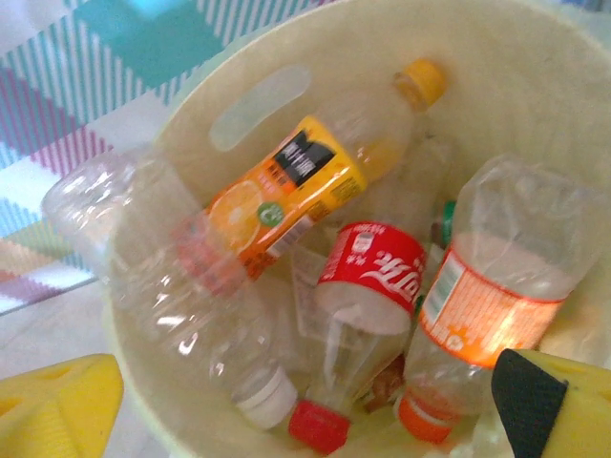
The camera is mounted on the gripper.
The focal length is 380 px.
1. Identify the one nearer the gripper fingertips: the bin at <529, 94> or the bottle at <529, 229>.
bottle
